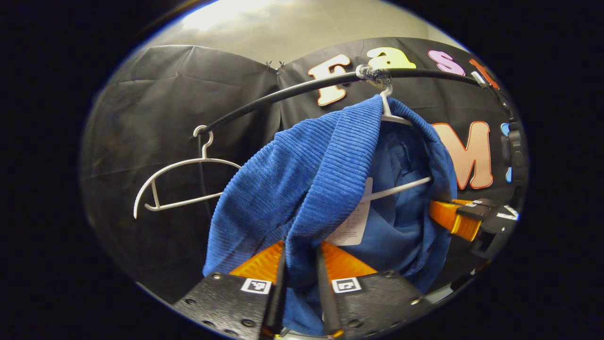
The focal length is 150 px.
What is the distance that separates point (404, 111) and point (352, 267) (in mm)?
186

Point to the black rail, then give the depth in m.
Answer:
[283, 93], 0.186 m

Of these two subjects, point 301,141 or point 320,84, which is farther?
point 320,84

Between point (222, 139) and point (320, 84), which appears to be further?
point (222, 139)

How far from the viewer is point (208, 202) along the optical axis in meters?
0.314

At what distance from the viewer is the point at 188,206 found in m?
0.381

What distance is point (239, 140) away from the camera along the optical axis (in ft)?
1.981

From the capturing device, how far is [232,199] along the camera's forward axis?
9.4 cm

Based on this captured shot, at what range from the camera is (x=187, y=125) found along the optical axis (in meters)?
0.378

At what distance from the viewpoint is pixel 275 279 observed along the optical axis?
0.217 feet

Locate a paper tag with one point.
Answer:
(351, 222)

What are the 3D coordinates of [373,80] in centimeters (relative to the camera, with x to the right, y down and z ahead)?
(8.9, -12.9, 14.0)

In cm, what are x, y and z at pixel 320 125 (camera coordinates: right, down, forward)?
(1.3, -3.8, 10.4)

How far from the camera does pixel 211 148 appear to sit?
481 millimetres

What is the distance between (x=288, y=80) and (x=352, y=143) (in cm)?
96.2

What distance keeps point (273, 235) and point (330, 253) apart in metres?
0.049

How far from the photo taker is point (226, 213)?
94mm

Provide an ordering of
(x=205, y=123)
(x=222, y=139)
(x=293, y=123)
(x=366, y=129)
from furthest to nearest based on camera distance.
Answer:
(x=293, y=123)
(x=222, y=139)
(x=205, y=123)
(x=366, y=129)

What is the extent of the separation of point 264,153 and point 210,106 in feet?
1.851
